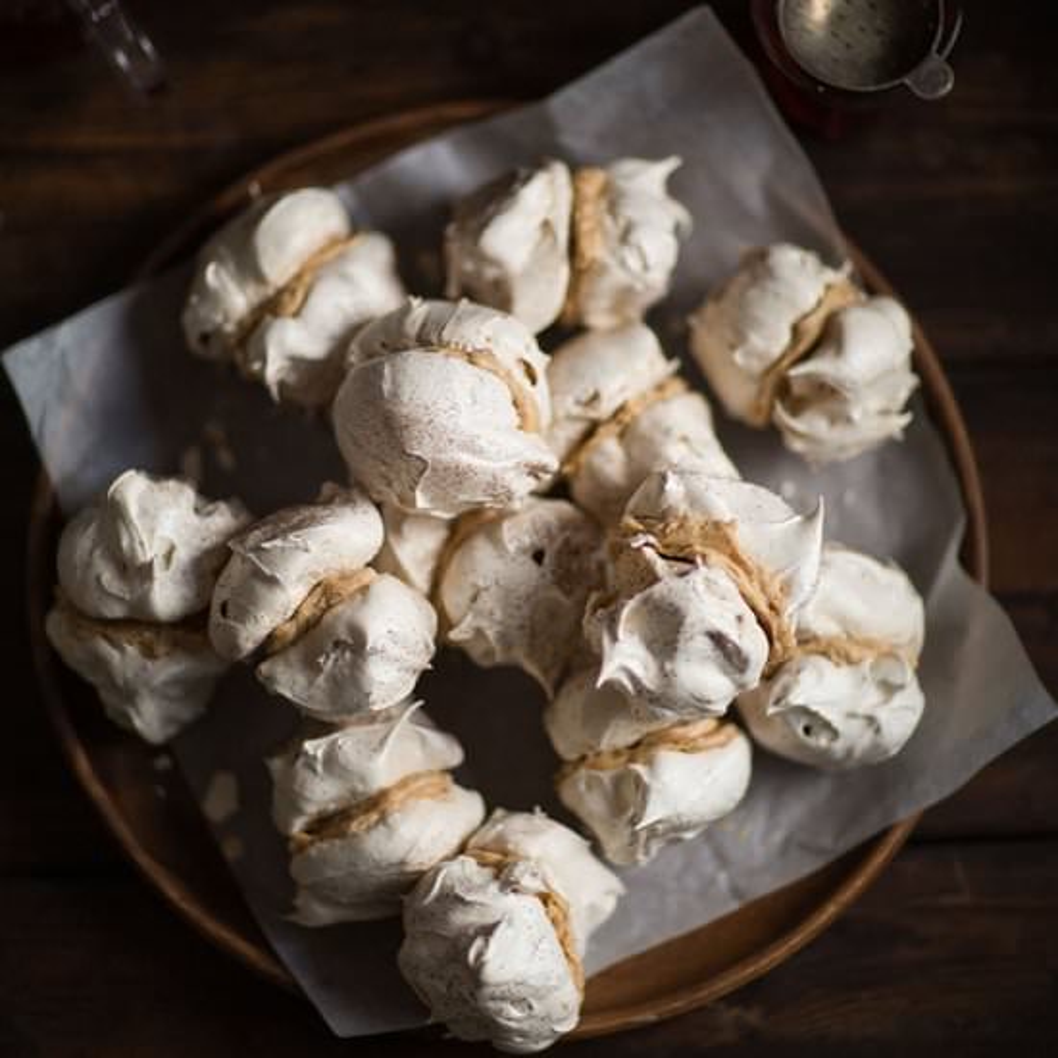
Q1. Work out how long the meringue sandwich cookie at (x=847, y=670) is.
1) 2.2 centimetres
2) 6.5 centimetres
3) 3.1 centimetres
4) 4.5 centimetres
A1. 2

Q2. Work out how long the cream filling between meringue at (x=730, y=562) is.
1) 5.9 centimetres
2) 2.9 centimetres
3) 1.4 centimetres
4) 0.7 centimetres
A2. 1

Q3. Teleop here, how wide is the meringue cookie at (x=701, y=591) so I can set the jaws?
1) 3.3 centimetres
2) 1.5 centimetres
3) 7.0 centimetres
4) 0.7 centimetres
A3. 3

